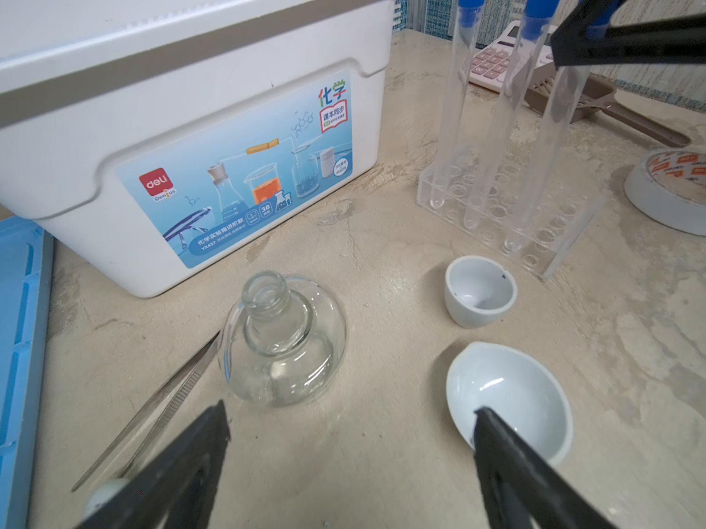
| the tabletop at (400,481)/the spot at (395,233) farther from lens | the spot at (395,233) |
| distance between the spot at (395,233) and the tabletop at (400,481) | 7.2 in |
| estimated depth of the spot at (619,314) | 8.8 in |
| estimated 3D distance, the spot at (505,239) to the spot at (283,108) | 8.4 in |
